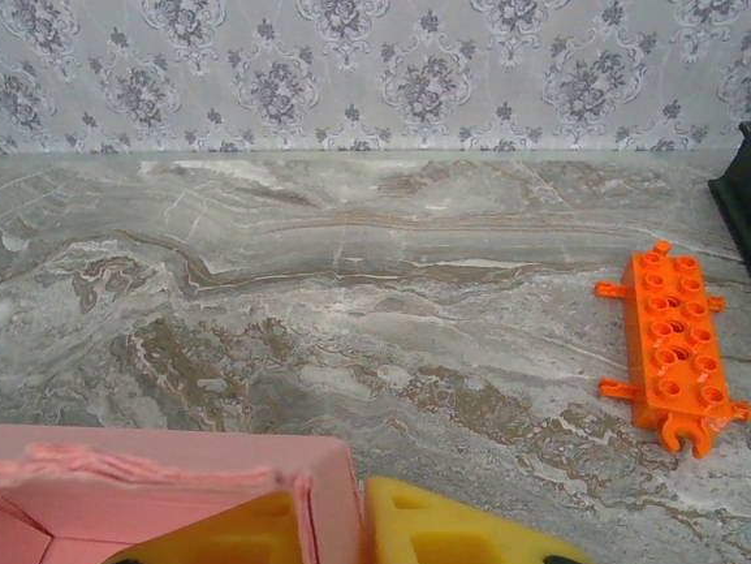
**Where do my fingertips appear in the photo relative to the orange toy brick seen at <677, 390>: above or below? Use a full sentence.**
The fingertips appear below the orange toy brick seen at <677, 390> in the photo.

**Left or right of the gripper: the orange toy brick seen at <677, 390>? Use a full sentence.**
The lateral correction needed for the orange toy brick seen at <677, 390> is to the right.

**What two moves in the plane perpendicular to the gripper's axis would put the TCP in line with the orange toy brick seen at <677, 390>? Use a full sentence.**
To center the orange toy brick seen at <677, 390> on the tool axis, the gripper moves 14.3 cm right and 4.8 cm down.

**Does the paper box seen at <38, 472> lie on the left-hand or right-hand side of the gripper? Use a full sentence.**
Horizontally, the paper box seen at <38, 472> is offset from the gripper to the left.

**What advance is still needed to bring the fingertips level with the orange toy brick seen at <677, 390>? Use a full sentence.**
For the fingertips to be even with the orange toy brick seen at <677, 390>, the arm must advance 10.8 cm.

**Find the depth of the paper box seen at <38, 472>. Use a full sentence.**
The estimated depth of the paper box seen at <38, 472> from the camera is 7.0 cm.

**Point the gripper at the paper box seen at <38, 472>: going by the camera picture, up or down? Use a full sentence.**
The gripper, to aim squarely at the paper box seen at <38, 472>, must move in the image up.

